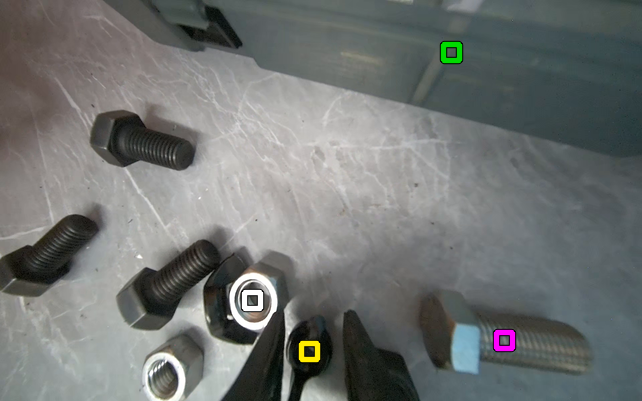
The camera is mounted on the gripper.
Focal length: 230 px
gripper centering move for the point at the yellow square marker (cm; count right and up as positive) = (-0.1, -1.0)
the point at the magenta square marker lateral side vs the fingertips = right
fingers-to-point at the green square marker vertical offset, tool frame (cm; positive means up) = 9.2
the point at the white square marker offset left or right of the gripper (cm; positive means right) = -2.9
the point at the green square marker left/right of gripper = right
